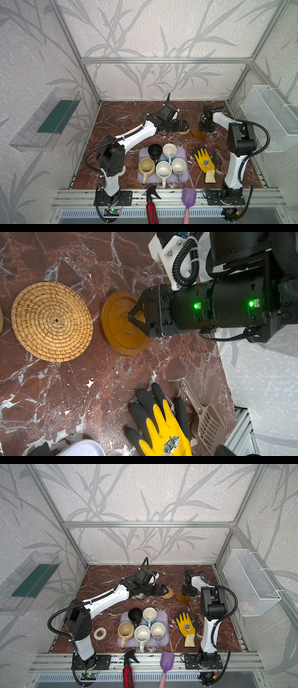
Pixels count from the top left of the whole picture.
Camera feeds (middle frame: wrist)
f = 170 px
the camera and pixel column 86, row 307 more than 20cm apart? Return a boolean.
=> true
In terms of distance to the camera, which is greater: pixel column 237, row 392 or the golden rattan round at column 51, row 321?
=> pixel column 237, row 392
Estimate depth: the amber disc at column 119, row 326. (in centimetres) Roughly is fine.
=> 30
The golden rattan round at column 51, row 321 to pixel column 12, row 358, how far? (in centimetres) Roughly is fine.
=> 7
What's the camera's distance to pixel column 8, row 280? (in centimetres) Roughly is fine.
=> 20
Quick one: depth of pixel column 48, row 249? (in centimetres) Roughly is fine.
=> 25
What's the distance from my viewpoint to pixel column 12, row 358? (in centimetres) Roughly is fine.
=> 19
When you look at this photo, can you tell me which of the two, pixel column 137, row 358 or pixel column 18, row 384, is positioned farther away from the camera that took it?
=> pixel column 137, row 358
